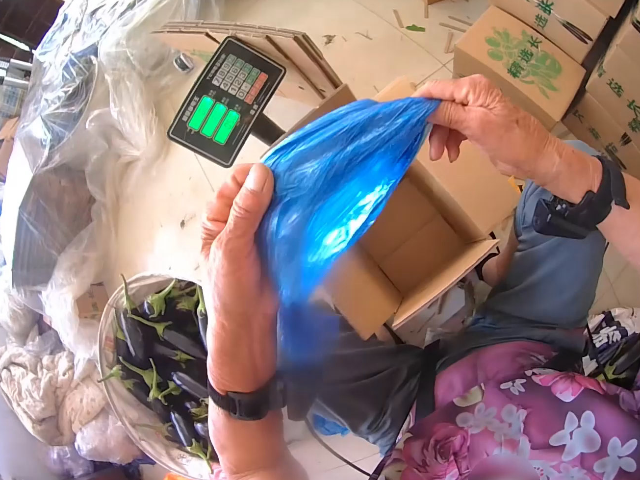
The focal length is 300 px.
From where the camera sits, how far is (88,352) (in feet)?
3.27

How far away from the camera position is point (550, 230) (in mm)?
240

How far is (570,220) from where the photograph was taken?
224 millimetres

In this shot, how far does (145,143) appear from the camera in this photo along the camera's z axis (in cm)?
98.8

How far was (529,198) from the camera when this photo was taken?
32.2cm

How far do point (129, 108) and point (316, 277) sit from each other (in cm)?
111.1

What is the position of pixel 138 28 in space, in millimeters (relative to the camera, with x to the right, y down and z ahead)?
(-748, -860, 844)

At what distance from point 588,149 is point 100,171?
4.913 feet

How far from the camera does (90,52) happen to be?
0.89 m

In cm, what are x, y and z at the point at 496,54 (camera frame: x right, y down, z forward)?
(40.6, -40.7, 49.6)

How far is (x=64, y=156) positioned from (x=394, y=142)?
1.47 metres

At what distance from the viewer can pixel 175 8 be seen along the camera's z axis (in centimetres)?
83.3

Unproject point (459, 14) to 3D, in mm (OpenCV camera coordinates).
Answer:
(468, -722, 700)

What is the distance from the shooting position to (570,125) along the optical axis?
55.8 centimetres

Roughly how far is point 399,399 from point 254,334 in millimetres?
278

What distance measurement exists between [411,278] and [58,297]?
1.30 metres

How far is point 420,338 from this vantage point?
0.67 metres

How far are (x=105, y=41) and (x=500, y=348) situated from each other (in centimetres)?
162.2
